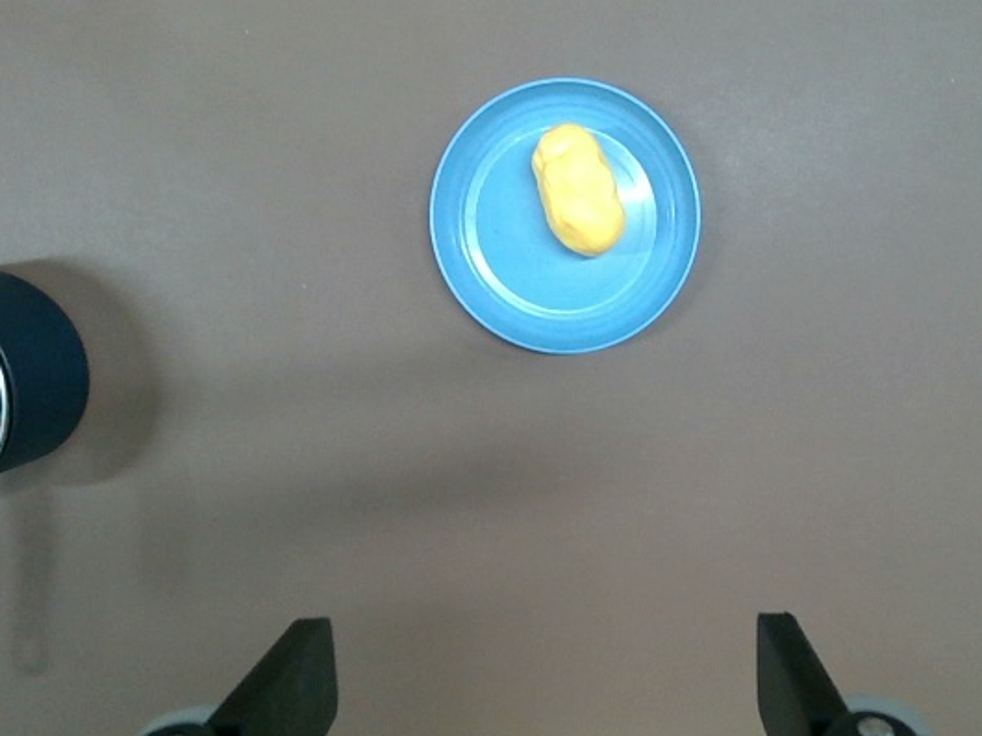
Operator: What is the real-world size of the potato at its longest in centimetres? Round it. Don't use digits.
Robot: Nine centimetres.
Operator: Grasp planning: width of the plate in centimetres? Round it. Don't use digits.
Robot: Twenty centimetres.
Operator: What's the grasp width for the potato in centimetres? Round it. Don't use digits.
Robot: Five centimetres.
